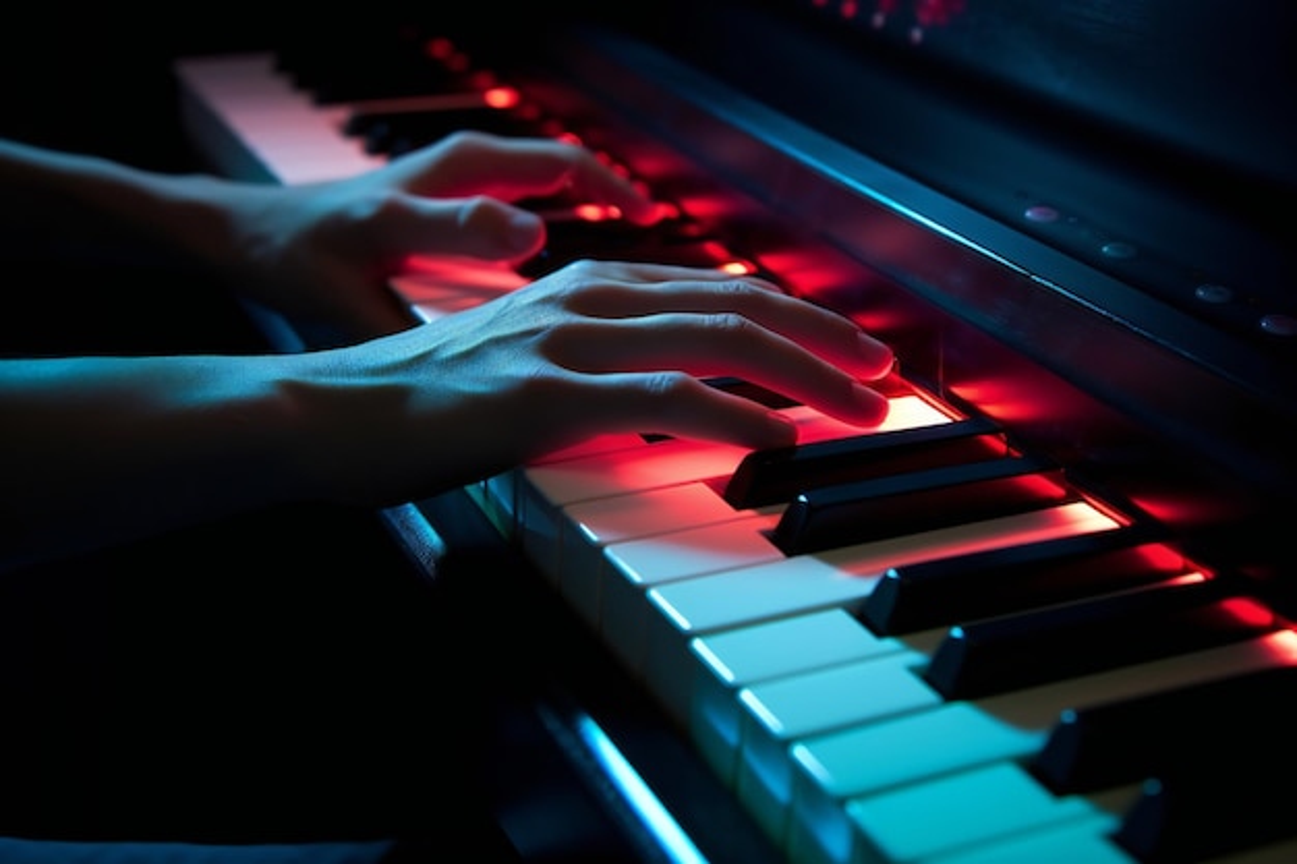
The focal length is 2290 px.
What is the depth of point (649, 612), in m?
0.564
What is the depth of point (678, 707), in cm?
55.6
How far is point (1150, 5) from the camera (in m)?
0.671
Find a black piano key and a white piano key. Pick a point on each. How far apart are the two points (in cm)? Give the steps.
Black piano key: pixel (1090, 639), depth ≈ 54.9 cm
White piano key: pixel (804, 589), depth ≈ 56.8 cm
Gap in the image plane ≈ 6.8 cm
Depth gap = 56.8 − 54.9 = 1.9 cm
Distance = √(gap in the image plane² + depth gap²) = √(6.8² + 1.9²) = 7.1 cm
